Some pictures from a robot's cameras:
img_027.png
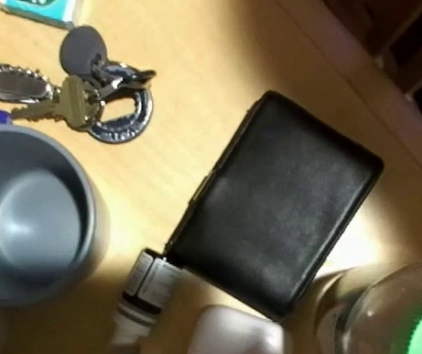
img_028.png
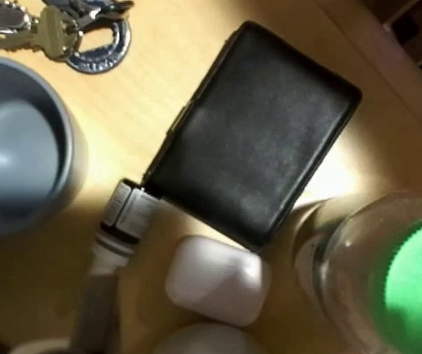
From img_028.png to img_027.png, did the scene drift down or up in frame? down
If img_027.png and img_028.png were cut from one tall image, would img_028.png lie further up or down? down
